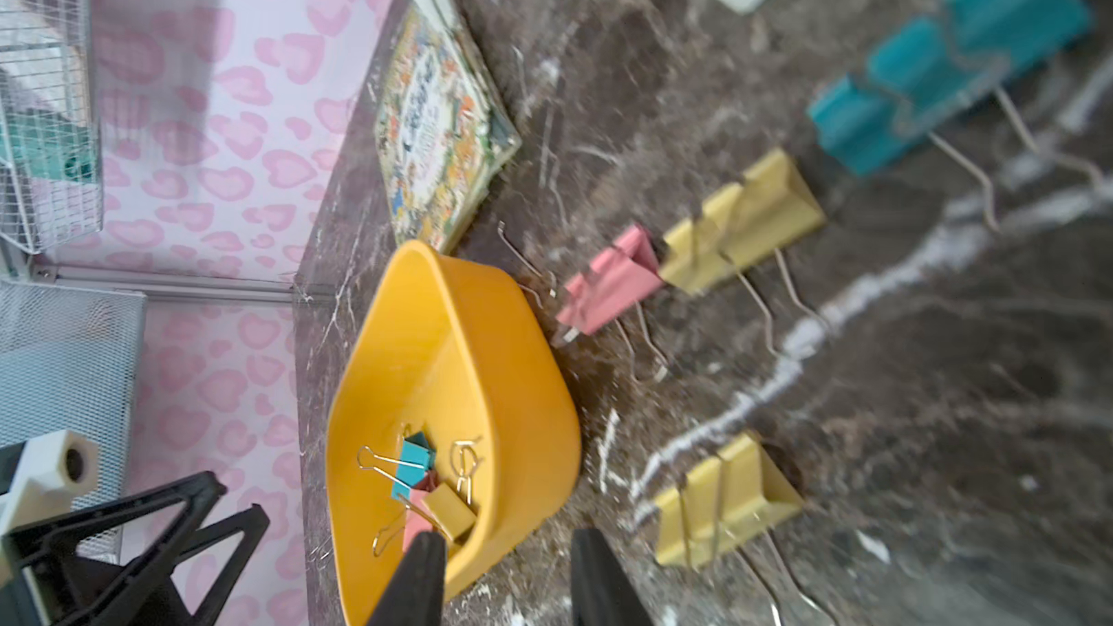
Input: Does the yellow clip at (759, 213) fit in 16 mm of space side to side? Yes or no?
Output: no
